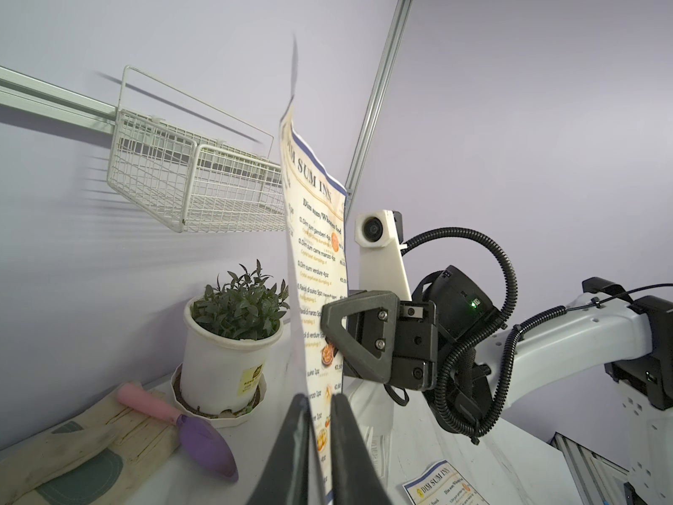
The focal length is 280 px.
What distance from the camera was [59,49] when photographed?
0.851 feet

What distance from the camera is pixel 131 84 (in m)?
0.32

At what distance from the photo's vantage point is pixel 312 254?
0.575 feet

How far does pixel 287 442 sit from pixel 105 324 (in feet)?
1.52

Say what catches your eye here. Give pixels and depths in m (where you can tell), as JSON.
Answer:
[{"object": "potted plant", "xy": [228, 349], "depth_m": 0.418}, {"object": "narrow rack", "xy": [188, 184]}, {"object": "pink-purple trowel", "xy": [188, 423], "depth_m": 0.391}, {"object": "cloth bag", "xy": [58, 451], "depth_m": 0.320}, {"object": "sheet", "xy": [316, 244], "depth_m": 0.182}]

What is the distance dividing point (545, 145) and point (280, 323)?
2.446 feet

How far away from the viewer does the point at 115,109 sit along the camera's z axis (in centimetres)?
30.1

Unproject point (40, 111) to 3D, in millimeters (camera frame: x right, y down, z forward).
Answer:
(-276, -123, 250)

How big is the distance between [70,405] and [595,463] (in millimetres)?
1048

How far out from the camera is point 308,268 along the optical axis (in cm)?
17.0

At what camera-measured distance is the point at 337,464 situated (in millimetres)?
67

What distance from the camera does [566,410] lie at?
73.9 cm

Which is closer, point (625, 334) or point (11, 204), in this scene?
point (11, 204)

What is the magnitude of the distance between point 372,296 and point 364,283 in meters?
0.06

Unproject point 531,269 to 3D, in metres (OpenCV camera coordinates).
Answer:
(0.496, 0.041, 0.747)

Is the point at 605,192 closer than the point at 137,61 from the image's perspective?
No

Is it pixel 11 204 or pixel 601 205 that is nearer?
pixel 11 204

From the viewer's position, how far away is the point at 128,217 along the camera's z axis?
14.95 inches
